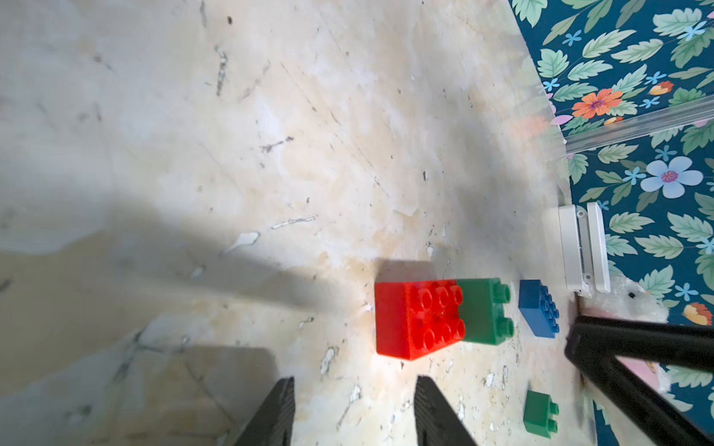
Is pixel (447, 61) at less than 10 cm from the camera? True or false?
false
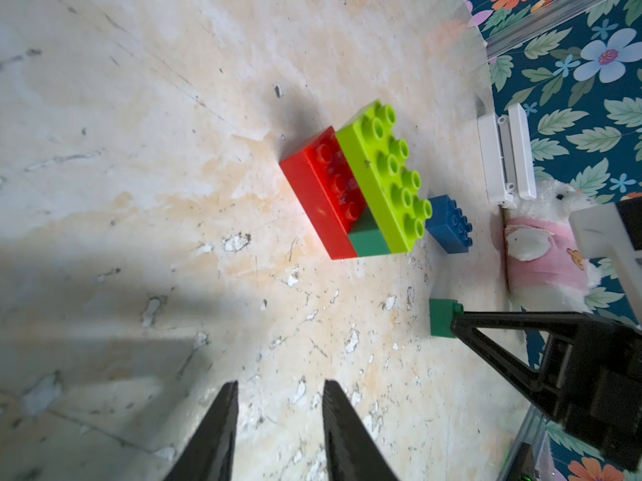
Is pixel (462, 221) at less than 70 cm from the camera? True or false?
true
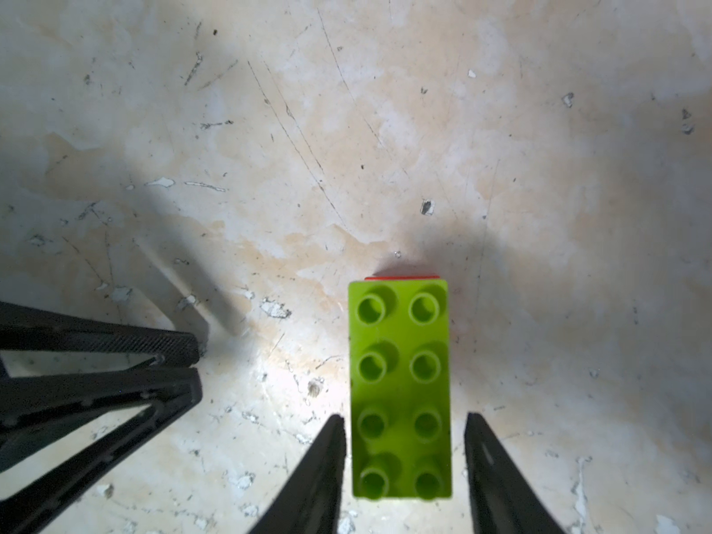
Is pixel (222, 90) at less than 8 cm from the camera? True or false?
false
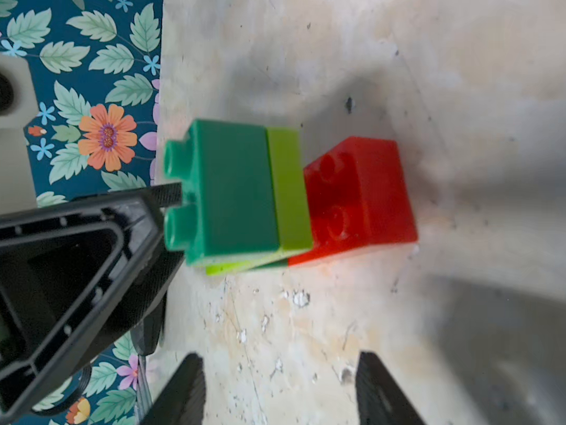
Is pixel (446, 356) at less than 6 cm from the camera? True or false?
false
